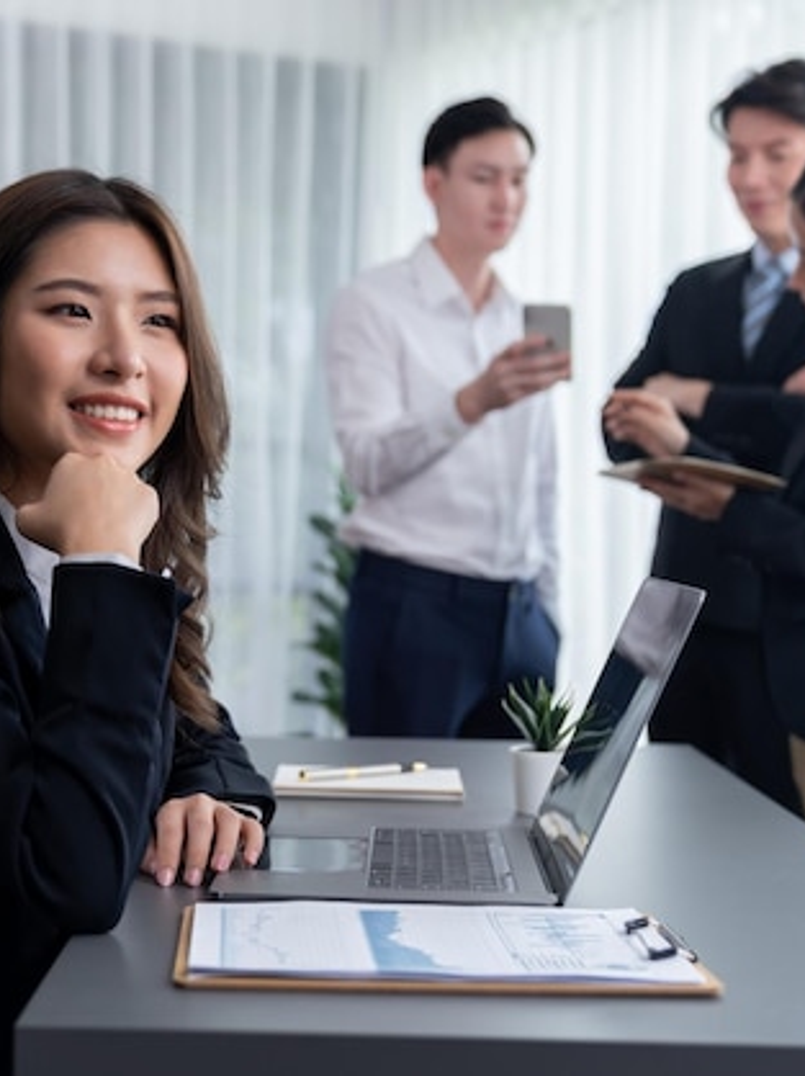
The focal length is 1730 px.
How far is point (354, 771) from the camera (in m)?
2.107
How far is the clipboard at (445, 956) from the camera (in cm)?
118.0
